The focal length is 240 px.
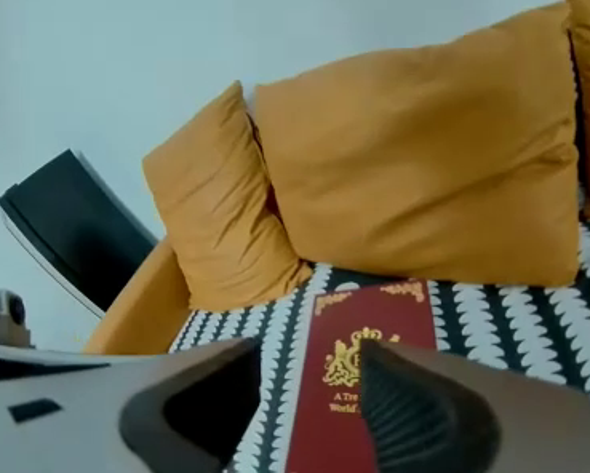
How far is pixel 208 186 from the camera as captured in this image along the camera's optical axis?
477 millimetres

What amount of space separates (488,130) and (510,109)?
33 millimetres

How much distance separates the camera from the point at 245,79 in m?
0.470

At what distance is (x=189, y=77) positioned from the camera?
1.632 ft

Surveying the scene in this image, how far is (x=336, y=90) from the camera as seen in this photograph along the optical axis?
0.291 m

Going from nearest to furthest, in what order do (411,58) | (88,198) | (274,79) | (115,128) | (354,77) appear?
(411,58) < (354,77) < (274,79) < (115,128) < (88,198)

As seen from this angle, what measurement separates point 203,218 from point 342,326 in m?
0.354

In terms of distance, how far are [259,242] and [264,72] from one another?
362 mm

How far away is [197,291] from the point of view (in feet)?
1.885

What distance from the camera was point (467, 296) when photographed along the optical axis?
0.944 feet

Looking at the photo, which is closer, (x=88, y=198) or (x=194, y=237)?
(x=194, y=237)

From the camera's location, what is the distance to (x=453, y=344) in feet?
0.845

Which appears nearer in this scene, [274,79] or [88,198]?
[274,79]

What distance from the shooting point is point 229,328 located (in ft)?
1.649

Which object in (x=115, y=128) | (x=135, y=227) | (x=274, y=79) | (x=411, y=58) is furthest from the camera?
(x=135, y=227)

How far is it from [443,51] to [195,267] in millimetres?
592

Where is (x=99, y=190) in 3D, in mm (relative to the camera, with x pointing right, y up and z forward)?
(-897, 194, 937)

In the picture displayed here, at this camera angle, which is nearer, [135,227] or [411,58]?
[411,58]

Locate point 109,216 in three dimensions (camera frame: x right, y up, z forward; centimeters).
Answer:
(-86.3, 8.1, 97.7)

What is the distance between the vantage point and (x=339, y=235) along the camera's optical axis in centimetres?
37.2

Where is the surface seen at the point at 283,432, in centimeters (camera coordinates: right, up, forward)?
(-1.9, -27.5, 29.0)

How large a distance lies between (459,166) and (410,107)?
0.086m

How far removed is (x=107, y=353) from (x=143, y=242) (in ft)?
2.485
